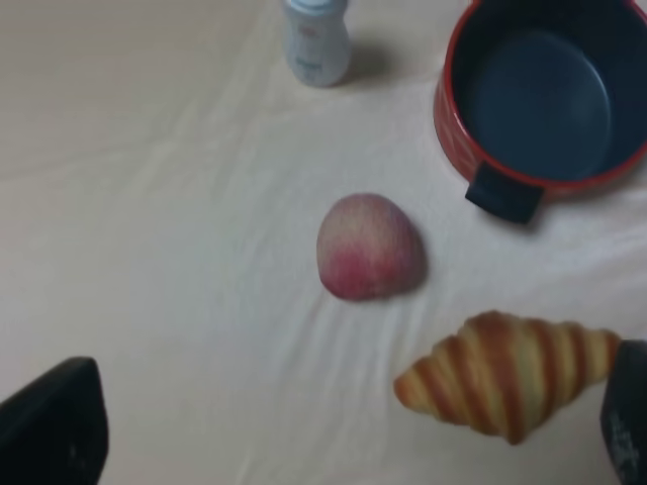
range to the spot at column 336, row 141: 46.3 cm
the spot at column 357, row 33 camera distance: 47.7 cm
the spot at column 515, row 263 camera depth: 45.0 cm
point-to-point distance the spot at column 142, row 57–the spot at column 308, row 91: 13.0 cm
